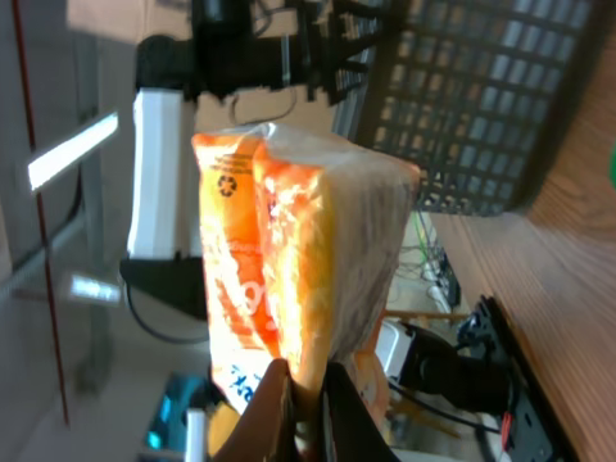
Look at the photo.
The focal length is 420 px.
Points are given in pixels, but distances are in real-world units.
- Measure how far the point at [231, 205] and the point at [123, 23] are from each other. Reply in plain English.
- Taking depth into account, the point at [231, 205] and the point at [123, 23] are 92.4 cm apart.
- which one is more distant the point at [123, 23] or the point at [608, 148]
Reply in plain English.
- Depth comparison of the point at [123, 23] and the point at [608, 148]: the farther is the point at [123, 23].
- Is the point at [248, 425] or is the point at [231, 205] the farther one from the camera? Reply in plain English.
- Comparing how far the point at [248, 425] and the point at [231, 205] are from the camera, the farther is the point at [231, 205].
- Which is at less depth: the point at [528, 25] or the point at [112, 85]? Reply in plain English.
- The nearer to the camera, of the point at [528, 25] and the point at [112, 85], is the point at [528, 25].
